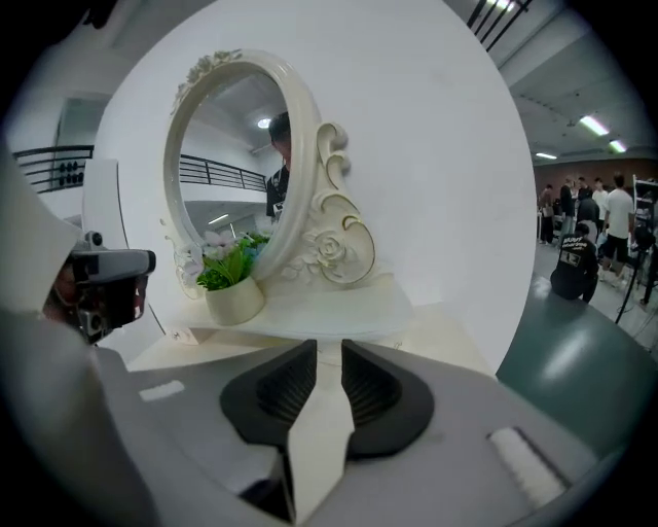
What's the distance to pixel 398,317 from the camera position in mm? Answer in a sentence.
It's 210 mm away.
What's the distance to pixel 371,314 from the camera position in mm? Tell me briefly.
Close to 235 mm.
camera distance: pixel 320,274 less than pixel 312,402?
no
Looking at this photo, what's the depth of pixel 407,181 in mm? Tell me briefly.
About 251 mm.
What's the distance from my viewpoint to pixel 449,205 in mm? Tell me briefly.
253 mm or so.
What is the distance between pixel 371,314 and pixel 407,181, measured point to point in mm? Tell me briefly.
About 246 mm apart.
